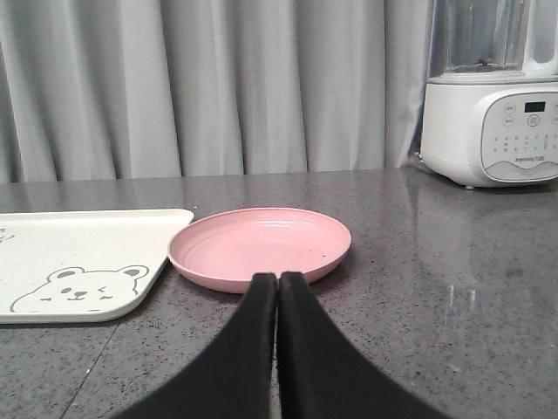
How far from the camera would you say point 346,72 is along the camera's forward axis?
2.742 feet

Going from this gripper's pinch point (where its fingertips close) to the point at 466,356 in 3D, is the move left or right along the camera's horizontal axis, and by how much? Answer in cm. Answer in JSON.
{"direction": "right", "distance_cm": 13.7}

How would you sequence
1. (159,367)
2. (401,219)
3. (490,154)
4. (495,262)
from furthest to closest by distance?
(490,154) > (401,219) > (495,262) > (159,367)

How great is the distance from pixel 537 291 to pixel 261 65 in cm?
61.6

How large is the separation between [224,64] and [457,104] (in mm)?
415

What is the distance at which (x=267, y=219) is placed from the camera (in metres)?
0.561

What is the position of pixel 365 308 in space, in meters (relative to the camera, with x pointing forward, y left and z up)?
(0.383, -0.078, -0.098)

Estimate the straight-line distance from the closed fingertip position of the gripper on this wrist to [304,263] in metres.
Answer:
0.342

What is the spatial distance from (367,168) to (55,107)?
2.075ft

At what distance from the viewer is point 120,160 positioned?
88.5cm

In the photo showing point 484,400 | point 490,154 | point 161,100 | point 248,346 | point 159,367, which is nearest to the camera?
point 248,346

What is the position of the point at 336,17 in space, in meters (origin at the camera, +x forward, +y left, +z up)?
(0.810, -0.110, 0.336)

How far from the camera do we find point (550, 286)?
0.404 m

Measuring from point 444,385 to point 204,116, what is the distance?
0.688m

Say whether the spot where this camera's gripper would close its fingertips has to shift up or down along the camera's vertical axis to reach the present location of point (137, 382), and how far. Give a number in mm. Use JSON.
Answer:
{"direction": "down", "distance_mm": 99}

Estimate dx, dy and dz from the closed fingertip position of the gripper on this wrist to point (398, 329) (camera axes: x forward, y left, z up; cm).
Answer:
(23.1, -9.7, -7.7)

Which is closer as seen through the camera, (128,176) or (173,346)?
(173,346)

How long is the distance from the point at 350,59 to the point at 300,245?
46.8 cm

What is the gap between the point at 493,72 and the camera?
2.257 feet

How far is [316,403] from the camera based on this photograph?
61mm

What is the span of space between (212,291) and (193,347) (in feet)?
0.274

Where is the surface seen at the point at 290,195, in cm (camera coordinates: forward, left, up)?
(72.7, -2.2, 0.4)

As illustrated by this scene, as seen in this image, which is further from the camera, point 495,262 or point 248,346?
point 495,262

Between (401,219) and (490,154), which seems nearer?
(401,219)

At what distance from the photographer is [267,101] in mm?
853

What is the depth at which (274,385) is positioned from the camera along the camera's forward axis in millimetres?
103

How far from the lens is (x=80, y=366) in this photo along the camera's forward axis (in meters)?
0.324
